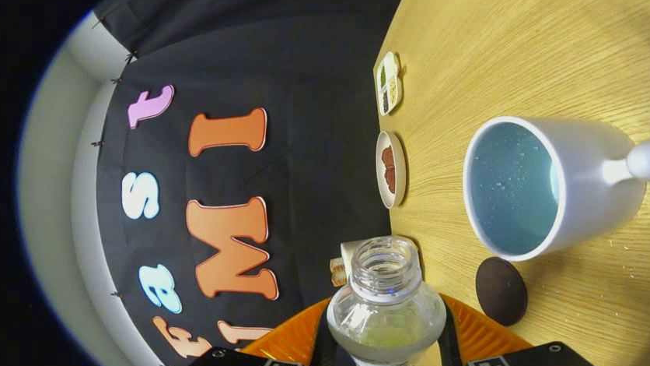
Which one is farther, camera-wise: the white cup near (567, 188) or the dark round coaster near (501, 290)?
dark round coaster

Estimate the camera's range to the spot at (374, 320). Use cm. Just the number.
9.5

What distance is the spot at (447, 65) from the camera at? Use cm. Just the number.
34.8

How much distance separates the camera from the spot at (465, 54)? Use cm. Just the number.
29.4

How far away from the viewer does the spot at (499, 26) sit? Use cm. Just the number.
20.4

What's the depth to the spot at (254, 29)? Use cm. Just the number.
97.9

